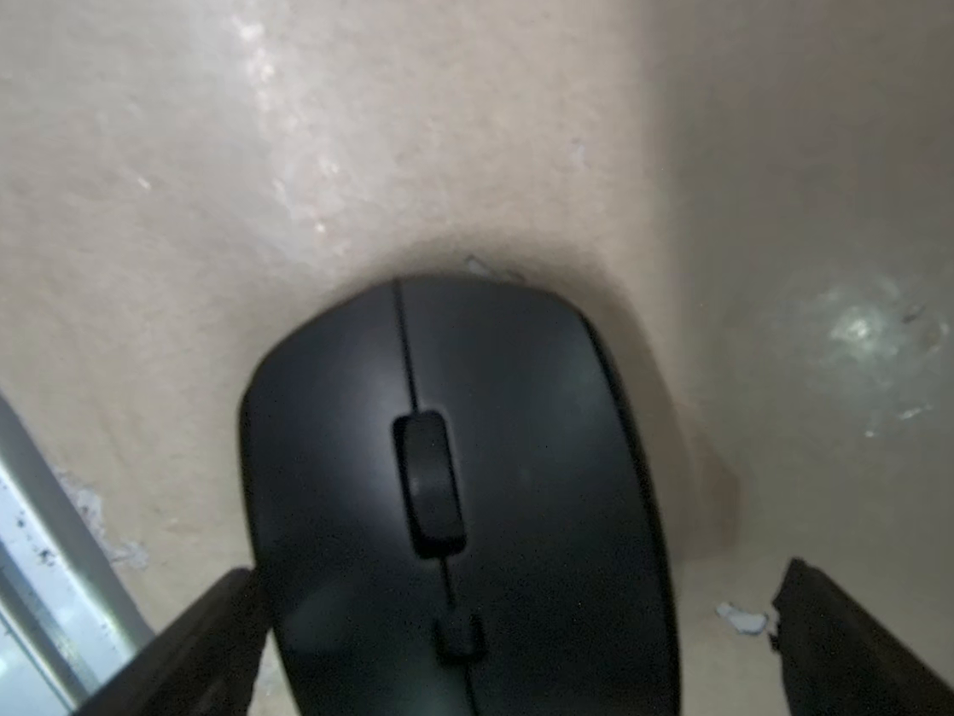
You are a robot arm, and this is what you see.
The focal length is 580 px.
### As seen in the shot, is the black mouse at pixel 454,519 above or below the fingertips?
above

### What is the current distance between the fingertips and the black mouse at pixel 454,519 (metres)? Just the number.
0.031

